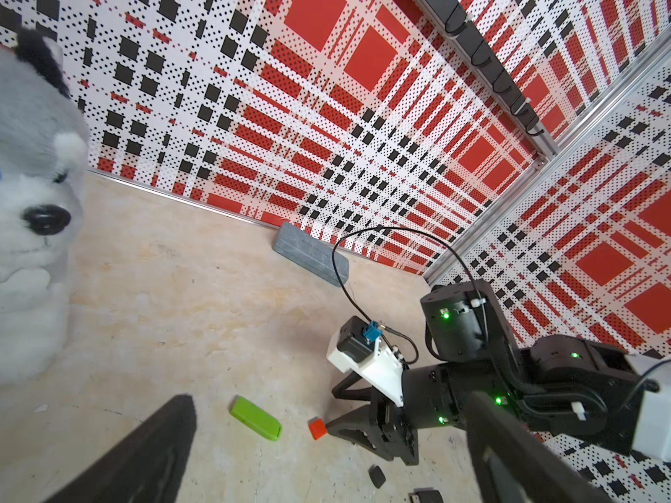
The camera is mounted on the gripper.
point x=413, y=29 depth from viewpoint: 460 millimeters.
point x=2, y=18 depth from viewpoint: 313 millimeters.
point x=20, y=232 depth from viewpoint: 150 millimeters.
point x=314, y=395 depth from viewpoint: 375 millimeters.
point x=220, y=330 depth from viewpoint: 358 millimeters.
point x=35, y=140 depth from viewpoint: 149 millimeters.
